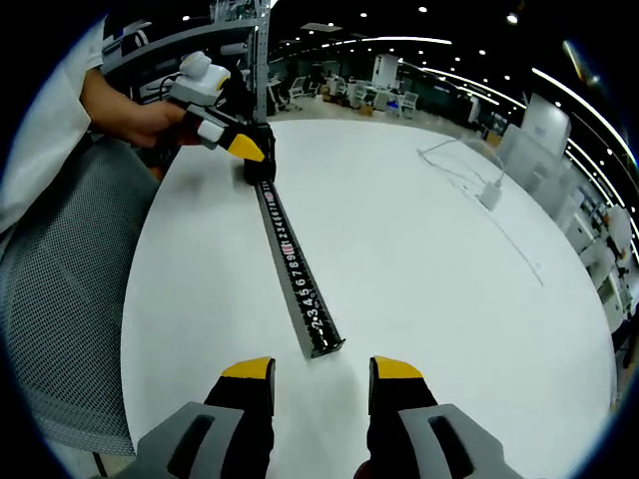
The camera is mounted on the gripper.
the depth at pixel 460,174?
approximately 391 mm

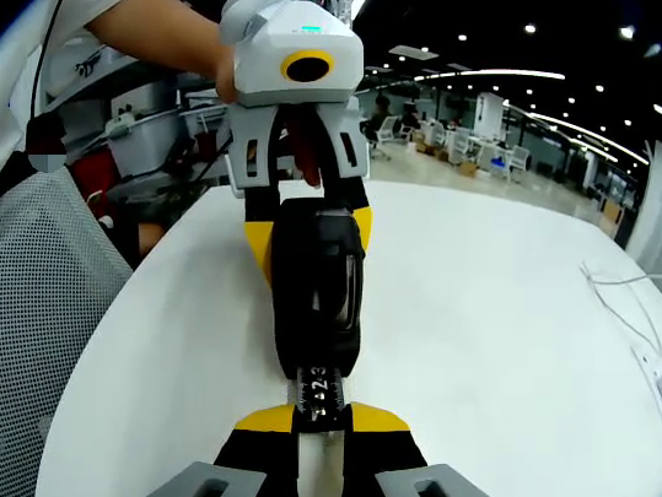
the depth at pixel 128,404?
approximately 107 mm

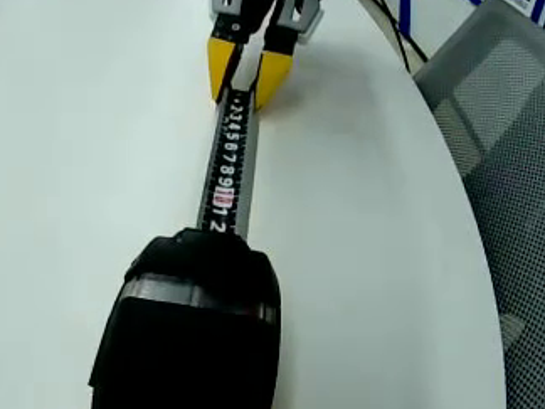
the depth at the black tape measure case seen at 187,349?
approximately 68 mm

